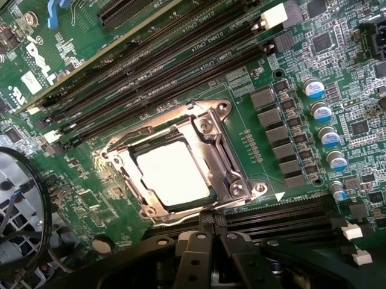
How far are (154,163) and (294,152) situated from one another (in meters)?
0.084

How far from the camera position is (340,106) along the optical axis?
0.376ft

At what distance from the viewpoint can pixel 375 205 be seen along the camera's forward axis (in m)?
0.132

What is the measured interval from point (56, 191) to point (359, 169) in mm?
211

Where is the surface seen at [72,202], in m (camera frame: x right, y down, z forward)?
(-0.108, 0.050, 0.211)

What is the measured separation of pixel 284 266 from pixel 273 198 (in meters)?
0.060

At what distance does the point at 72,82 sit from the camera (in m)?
0.131

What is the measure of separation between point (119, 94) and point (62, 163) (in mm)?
88

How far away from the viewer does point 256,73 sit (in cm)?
11.8

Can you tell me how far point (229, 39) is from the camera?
4.48 inches

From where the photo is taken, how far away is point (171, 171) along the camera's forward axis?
0.498 ft

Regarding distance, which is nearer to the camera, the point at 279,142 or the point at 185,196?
the point at 279,142

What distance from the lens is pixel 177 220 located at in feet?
0.582

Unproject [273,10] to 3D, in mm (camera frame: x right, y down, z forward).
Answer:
(31, -52, 89)

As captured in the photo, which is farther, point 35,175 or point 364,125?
point 35,175

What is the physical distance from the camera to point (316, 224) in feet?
0.467

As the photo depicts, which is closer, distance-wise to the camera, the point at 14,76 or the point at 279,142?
the point at 279,142
